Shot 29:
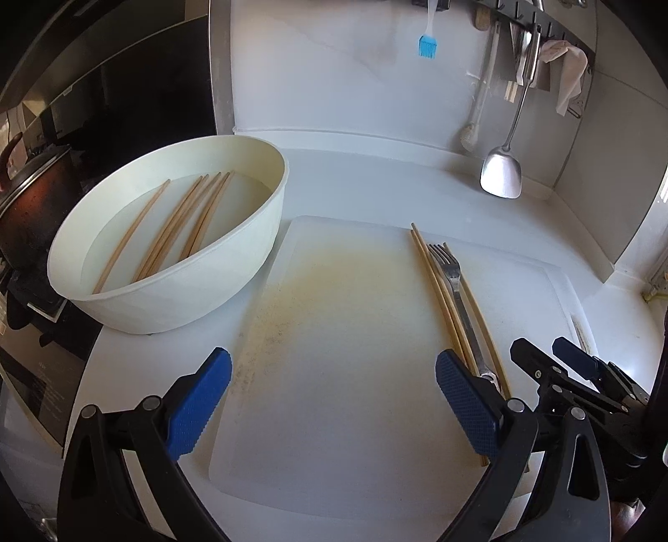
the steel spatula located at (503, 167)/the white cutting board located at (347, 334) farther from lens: the steel spatula
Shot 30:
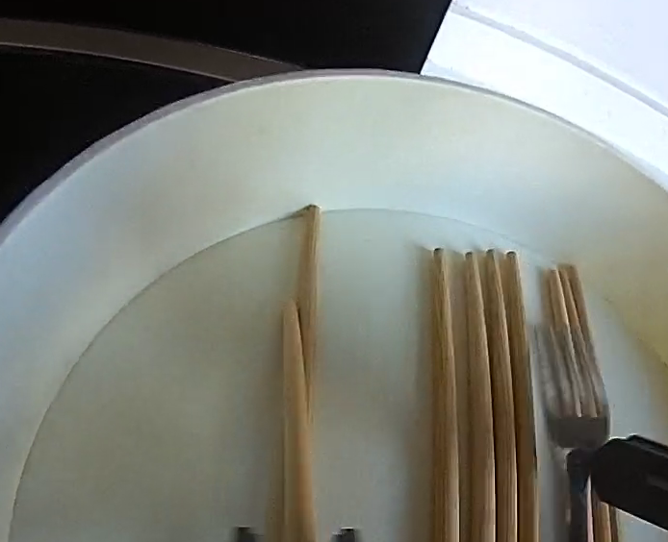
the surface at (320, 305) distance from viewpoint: 7 inches
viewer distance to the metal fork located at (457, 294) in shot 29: 8 inches
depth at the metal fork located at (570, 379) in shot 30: 7 inches
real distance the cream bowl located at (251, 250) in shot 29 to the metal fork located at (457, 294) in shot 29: 7 inches
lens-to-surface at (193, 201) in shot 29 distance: 11 inches
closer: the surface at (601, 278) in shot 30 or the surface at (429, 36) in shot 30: the surface at (601, 278) in shot 30
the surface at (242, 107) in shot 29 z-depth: 15 inches
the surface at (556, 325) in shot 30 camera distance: 8 inches
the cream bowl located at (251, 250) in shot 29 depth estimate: 7 inches
